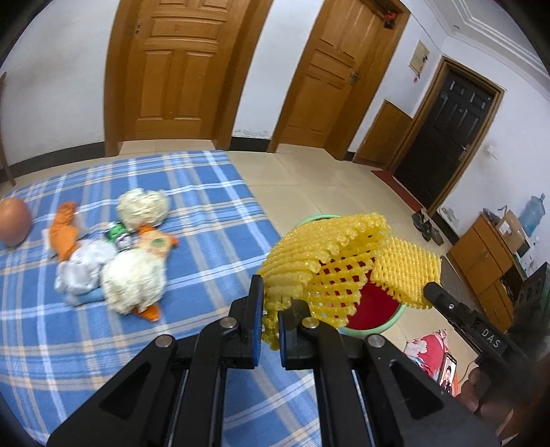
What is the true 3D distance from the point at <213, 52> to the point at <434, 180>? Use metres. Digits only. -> 2.789
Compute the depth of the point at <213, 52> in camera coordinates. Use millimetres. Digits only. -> 1102
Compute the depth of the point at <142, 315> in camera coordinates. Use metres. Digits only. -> 0.157
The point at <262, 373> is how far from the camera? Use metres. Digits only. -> 0.165
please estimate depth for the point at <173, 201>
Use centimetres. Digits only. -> 28.0
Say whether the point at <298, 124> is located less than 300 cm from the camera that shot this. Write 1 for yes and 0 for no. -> 1
